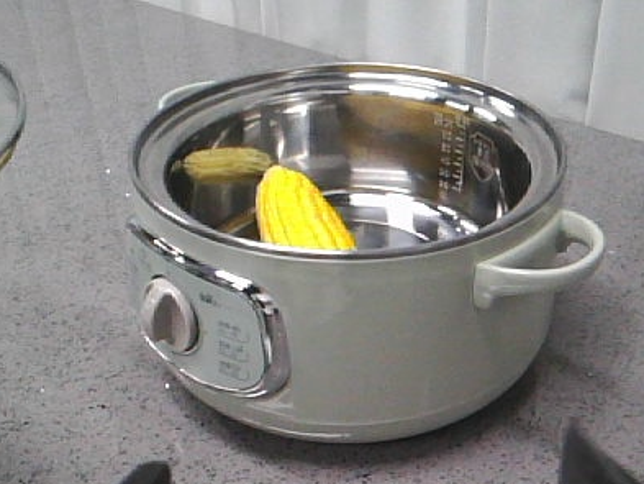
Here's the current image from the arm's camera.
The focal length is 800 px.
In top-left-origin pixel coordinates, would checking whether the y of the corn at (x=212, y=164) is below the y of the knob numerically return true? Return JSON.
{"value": "yes"}
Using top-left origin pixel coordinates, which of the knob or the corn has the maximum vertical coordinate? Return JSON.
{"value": "the knob"}
